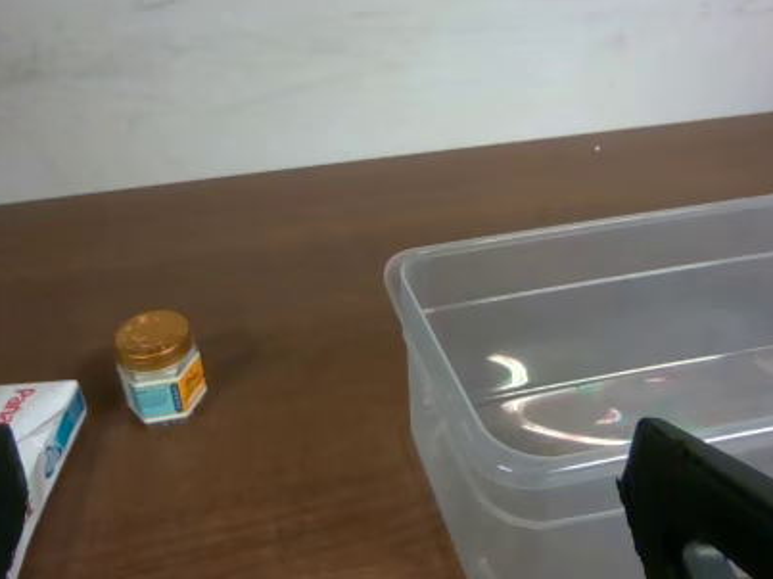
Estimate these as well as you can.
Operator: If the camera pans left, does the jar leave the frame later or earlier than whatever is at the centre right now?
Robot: later
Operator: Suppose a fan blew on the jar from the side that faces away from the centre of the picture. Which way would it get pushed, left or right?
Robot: right
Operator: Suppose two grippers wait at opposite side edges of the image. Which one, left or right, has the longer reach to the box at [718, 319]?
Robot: left
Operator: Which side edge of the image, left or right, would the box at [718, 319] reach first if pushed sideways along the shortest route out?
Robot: right
